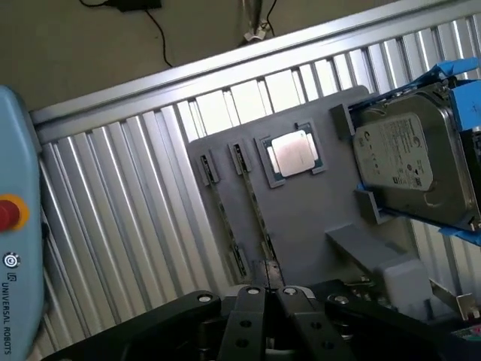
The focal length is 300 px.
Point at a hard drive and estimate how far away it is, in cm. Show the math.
Location: (418, 165)
Edges: (402, 94), (441, 225)
Size in pixels = √((441 - 402)² + (225 - 94)²) = 137 px
True size ≈ 10.1 cm
Depth = focal length · true size / size in pixels = 300 · 10.1 / 137 = 22.1 cm
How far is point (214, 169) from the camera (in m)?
0.306
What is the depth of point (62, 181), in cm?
33.2
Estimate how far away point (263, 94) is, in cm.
33.0
